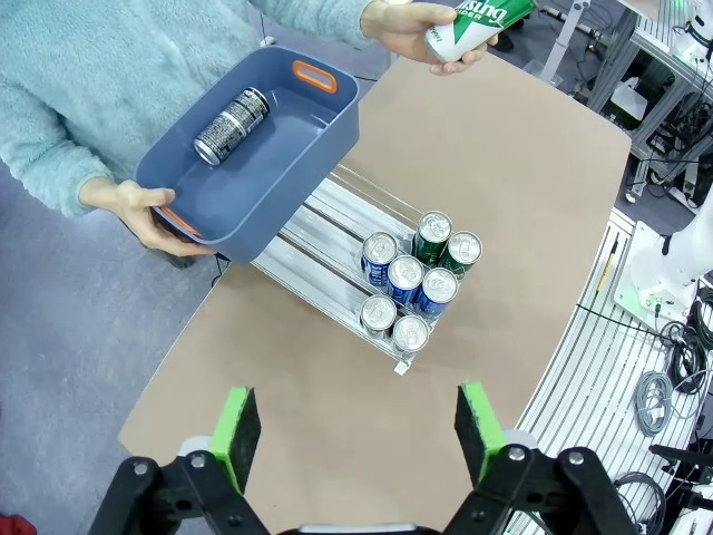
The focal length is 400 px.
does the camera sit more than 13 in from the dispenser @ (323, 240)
yes
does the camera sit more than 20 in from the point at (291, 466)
yes
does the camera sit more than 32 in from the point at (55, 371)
yes
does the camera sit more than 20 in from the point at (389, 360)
yes
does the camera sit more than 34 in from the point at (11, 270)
yes
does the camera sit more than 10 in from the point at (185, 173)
yes
